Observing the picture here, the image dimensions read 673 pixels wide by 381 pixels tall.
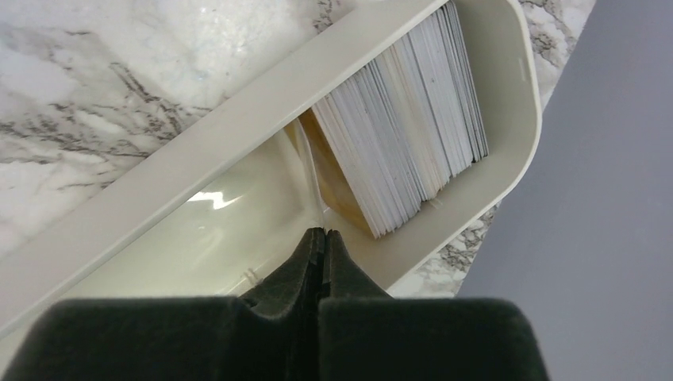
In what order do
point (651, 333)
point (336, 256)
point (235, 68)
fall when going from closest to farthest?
point (336, 256), point (235, 68), point (651, 333)

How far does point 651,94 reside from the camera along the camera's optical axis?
0.843 ft

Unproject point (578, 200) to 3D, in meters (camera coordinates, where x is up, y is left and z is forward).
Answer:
(-0.007, -0.204, 0.290)

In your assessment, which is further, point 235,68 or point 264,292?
point 235,68

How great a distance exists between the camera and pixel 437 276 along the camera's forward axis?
0.307 m

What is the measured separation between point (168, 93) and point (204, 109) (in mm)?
17

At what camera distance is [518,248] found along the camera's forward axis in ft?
1.077

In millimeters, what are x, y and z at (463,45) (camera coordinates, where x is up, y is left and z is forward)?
(67, -57, 156)

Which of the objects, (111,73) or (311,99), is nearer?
(311,99)

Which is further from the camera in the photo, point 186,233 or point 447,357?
point 186,233

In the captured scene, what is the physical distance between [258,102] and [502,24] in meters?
0.108

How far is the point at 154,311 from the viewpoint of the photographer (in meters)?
0.033

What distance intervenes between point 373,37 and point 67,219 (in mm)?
160

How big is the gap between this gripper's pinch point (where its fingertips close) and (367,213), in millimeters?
32

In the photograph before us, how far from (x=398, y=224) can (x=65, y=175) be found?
162mm

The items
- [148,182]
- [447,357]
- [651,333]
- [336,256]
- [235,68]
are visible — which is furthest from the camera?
[651,333]

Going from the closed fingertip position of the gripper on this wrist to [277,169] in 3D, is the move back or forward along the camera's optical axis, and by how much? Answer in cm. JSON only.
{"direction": "forward", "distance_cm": 5.2}

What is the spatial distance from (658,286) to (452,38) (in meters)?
0.235

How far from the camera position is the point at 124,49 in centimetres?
15.0

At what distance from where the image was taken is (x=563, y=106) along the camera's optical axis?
0.297 m

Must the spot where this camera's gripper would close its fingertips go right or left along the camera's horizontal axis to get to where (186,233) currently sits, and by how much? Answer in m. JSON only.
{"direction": "left", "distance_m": 0.079}

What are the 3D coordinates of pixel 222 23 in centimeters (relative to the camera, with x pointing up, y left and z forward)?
(8.0, 5.5, 16.2)

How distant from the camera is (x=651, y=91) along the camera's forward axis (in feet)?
0.845

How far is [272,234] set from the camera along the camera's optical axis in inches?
8.49

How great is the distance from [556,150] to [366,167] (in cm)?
23.3

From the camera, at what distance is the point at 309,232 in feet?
0.447

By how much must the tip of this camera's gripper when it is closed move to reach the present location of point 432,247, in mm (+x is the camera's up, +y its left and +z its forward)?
(-8, -51, 19)
